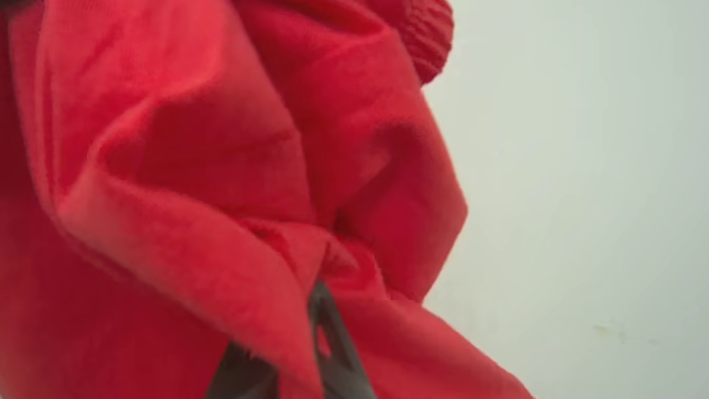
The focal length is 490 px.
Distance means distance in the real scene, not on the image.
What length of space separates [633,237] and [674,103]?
12.3 centimetres

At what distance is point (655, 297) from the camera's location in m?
0.48

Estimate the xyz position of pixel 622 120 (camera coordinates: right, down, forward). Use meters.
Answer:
(0.230, -0.066, 0.456)

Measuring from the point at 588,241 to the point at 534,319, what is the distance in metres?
0.12

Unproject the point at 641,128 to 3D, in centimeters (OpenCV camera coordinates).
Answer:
(24.1, -5.8, 44.6)

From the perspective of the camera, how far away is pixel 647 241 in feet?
1.54

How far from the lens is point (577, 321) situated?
0.54 metres

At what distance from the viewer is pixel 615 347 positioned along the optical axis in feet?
1.71

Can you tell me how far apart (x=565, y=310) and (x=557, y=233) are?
91mm

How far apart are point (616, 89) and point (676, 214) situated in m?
0.12

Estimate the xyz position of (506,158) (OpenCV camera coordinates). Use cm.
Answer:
(15.8, -4.1, 54.0)

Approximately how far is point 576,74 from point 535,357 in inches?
12.78

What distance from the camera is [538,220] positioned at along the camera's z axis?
1.762ft

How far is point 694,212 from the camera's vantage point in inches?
17.23

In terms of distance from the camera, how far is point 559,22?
1.527 ft

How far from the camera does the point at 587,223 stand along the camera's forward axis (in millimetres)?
504

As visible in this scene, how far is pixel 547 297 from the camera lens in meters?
0.56

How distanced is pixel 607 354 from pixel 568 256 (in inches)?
4.65
